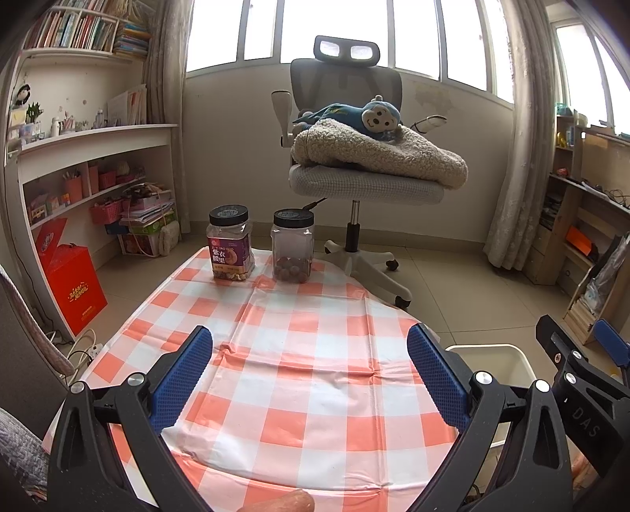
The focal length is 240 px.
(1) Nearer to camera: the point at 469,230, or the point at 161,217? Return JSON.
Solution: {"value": "point at 161,217"}
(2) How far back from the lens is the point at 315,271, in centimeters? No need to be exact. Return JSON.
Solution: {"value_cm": 64}
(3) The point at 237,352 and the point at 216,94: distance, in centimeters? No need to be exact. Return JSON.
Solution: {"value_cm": 142}
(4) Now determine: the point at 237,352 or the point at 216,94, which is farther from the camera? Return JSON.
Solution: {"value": "point at 216,94"}
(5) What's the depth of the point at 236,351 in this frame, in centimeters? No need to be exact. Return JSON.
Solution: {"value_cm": 38}
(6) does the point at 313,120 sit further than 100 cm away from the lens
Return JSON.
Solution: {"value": false}
